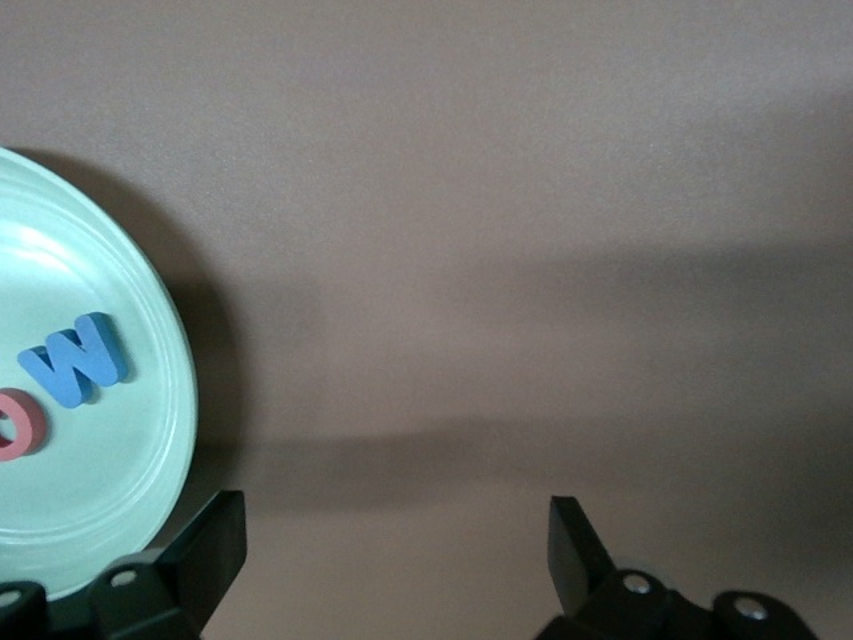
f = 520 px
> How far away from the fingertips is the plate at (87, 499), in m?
~0.164 m
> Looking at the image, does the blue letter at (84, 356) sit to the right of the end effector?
No
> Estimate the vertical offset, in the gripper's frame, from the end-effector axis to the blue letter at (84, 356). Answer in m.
0.044 m up
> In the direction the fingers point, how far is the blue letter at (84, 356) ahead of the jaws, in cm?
~5.6 cm
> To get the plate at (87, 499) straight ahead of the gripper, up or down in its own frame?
Down
